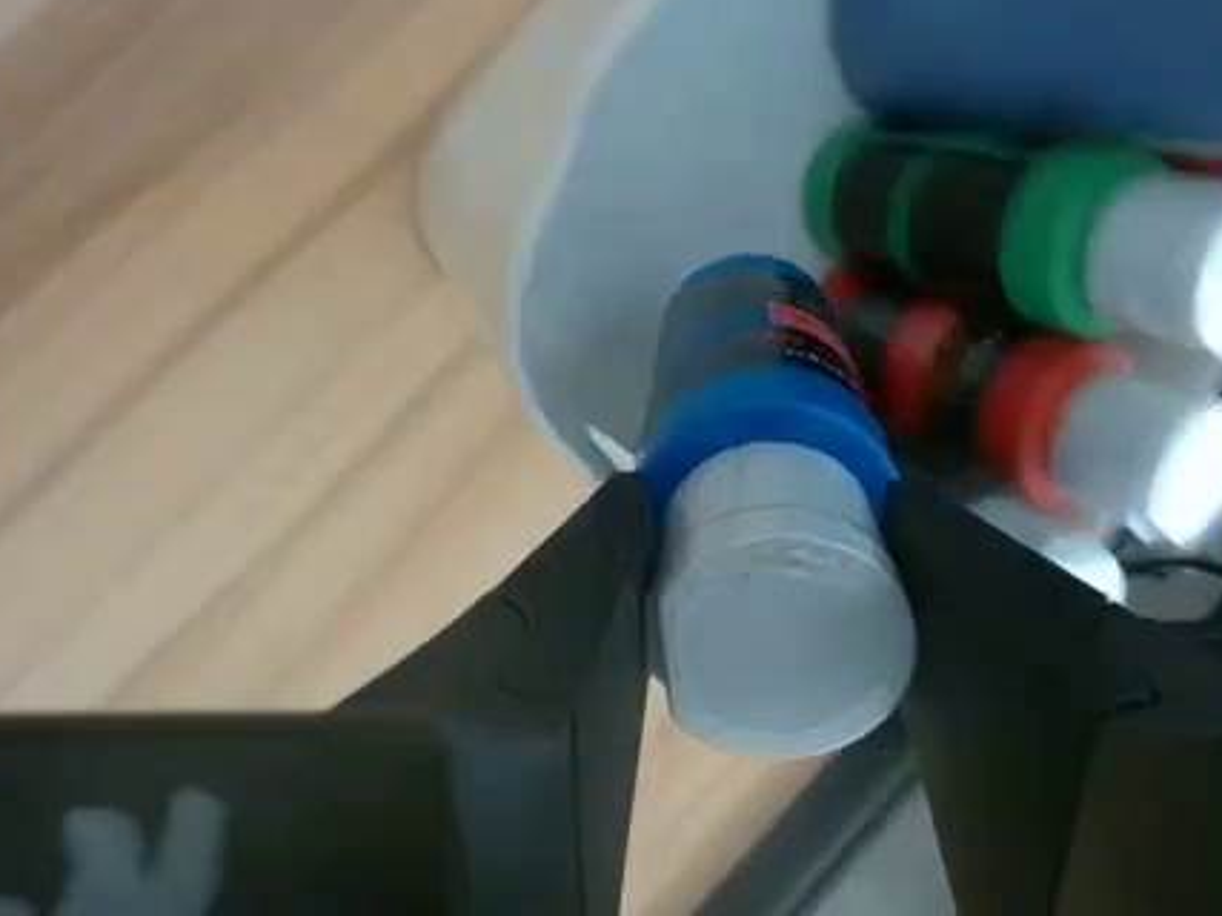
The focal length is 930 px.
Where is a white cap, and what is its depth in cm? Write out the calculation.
Position in the image: (782, 619)
Edges: (764, 446), (798, 753)
Apparent size = √((798 − 764)² + (753 − 446)²) = 309 px
Physical size ≈ 3.0 cm
Distance = focal length × physical size / apparent size = 930 × 3.0 / 309 = 9.0 cm
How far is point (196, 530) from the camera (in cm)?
17.9
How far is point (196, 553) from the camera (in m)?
0.181
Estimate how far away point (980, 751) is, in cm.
7.7
